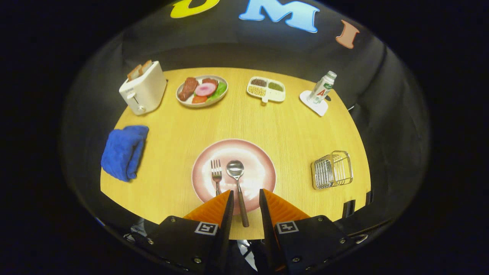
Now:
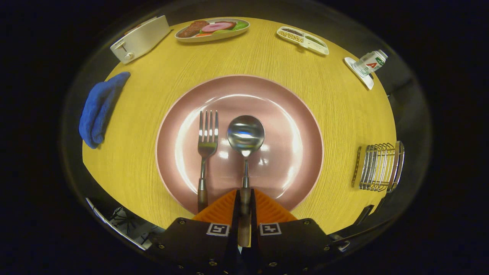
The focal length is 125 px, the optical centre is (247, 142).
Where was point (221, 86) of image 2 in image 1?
[219, 146]
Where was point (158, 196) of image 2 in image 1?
[188, 208]
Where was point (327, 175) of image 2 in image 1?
[288, 184]
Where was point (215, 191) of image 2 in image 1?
hidden
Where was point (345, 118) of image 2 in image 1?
[296, 148]
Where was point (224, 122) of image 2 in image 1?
[224, 164]
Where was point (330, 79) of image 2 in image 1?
[284, 123]
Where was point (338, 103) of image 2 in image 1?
[290, 140]
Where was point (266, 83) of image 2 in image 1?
[241, 142]
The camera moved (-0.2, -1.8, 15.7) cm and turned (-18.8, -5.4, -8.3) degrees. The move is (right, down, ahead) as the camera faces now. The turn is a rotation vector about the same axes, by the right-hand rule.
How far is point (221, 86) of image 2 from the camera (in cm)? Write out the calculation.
Match in image 1: (219, 146)
Lens distortion: too large to triangulate
Estimated depth ≈ 14.1 cm
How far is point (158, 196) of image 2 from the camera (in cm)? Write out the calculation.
Match in image 1: (188, 208)
Lens distortion: too large to triangulate
Estimated depth ≈ 13.1 cm
